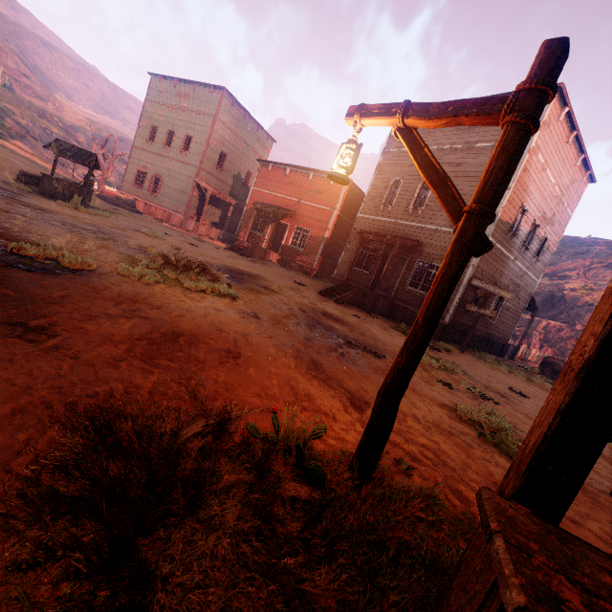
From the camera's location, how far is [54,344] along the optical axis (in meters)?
2.74

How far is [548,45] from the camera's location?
1976mm

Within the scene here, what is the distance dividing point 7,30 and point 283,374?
109m

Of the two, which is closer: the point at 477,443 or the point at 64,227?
the point at 477,443

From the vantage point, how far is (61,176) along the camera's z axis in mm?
22578

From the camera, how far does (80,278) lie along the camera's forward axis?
4.68m

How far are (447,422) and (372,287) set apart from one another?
1300 centimetres

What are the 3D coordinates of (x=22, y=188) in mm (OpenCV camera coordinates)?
(-10670, -4408, 11516)

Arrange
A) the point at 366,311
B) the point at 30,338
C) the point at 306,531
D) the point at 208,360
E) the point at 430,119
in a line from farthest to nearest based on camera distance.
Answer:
the point at 366,311 → the point at 208,360 → the point at 30,338 → the point at 430,119 → the point at 306,531

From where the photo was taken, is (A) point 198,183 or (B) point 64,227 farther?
(A) point 198,183

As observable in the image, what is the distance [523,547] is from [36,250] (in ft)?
21.1

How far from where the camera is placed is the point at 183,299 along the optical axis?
5.57 meters

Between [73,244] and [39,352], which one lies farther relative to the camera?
[73,244]

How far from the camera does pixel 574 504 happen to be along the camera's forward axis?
11.8 ft

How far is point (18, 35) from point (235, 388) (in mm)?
109745

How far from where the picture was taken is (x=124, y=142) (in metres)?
66.9

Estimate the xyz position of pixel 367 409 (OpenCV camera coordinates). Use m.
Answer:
(0.79, 1.33, 3.92)

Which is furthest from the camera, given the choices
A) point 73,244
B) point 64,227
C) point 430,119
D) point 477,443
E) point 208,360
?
point 64,227

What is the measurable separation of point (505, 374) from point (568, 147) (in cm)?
1149

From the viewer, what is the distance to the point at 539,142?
12.8m

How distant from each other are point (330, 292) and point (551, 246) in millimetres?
13184

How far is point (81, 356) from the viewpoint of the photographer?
272cm

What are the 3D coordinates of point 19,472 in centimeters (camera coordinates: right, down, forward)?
(-145, 85, 155)
